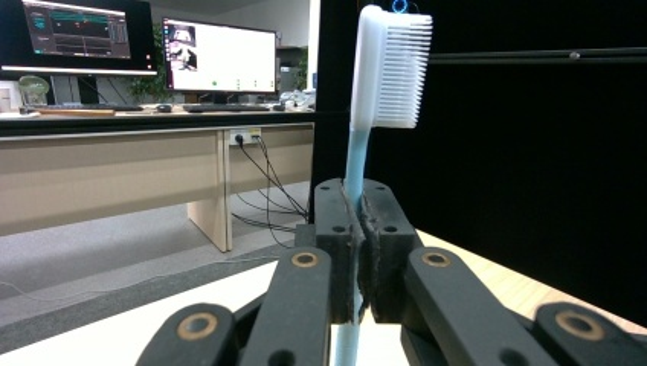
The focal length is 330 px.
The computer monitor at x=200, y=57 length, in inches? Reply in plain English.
My estimate is 21.2in.
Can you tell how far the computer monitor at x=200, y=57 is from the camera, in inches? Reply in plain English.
61.5in from the camera.
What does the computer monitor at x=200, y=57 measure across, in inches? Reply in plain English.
Roughly 12.6in.
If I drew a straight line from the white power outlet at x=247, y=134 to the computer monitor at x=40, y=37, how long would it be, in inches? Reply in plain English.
35.0in
